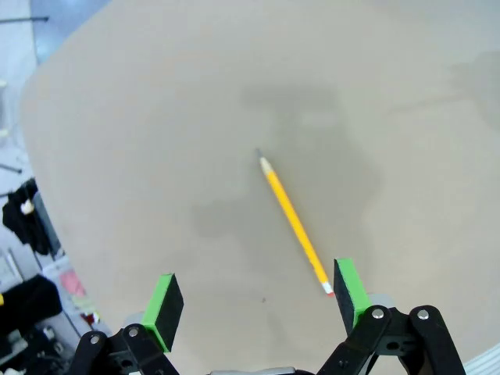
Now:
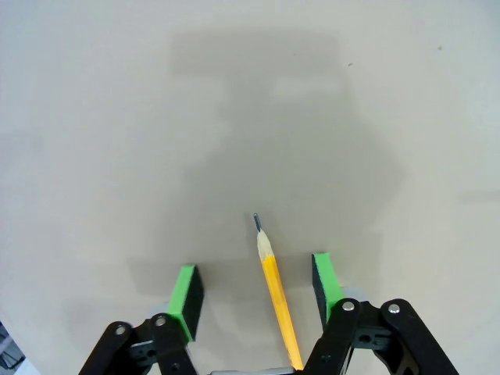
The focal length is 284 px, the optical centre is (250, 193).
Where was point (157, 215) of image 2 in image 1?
[206, 165]
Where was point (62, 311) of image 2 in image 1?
[147, 262]
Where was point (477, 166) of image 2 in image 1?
[390, 90]
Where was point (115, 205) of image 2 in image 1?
[182, 167]
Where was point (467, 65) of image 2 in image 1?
[359, 34]
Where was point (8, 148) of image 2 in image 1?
[107, 152]
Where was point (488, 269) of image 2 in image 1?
[443, 163]
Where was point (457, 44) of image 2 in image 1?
[348, 26]
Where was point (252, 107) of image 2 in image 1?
[244, 96]
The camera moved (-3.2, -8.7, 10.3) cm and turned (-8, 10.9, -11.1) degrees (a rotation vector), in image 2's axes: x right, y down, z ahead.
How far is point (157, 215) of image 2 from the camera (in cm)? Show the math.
In image 1: (206, 165)
Lens distortion: small
Without the rotation = (206, 165) rotated by (8, -10.9, 11.1) degrees = (157, 108)
Parallax in y = 108 - 215 = -107 px
Pixels from centre = 108 - 193 = -85 px
Depth = (focal length * move down - pixels from centre * move ahead) / parallax = (284 * (-8.7) - (-85) * 10.3) / (-107) = (-2470.8 - (-875.5)) / (-107) = -1595.3 / (-107) = 14.9 cm
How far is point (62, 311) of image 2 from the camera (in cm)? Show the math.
In image 1: (147, 262)
Lens distortion: too large to triangulate
Depth ≈ 17.7 cm
